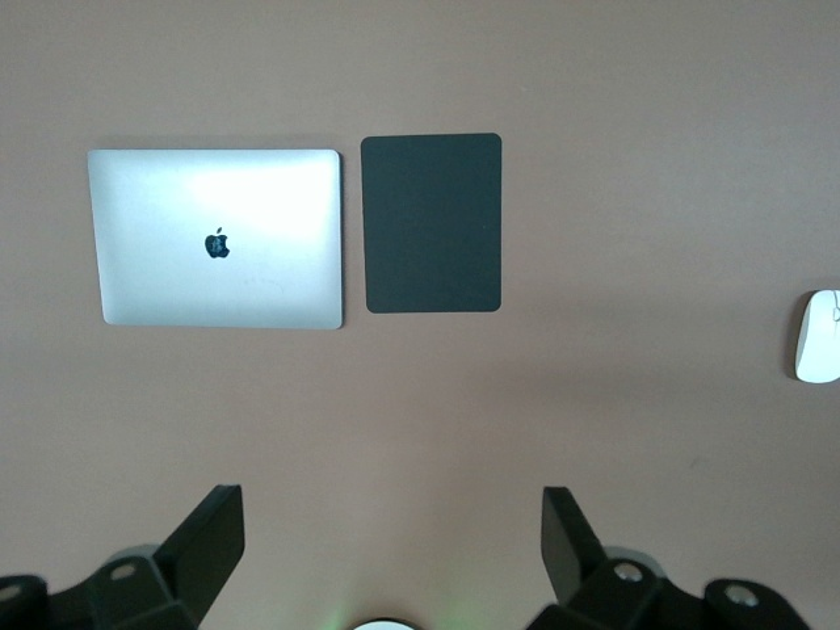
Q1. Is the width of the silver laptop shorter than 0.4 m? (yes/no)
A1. yes

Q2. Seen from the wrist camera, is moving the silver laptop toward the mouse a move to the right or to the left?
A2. right

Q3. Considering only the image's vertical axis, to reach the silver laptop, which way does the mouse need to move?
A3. up

